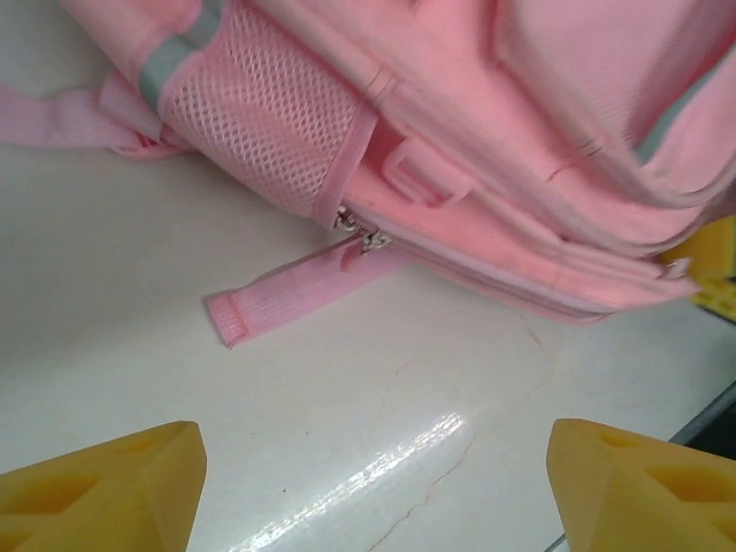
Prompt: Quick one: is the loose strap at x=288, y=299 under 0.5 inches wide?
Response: Nope

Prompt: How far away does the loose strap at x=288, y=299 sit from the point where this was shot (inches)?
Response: 9.5

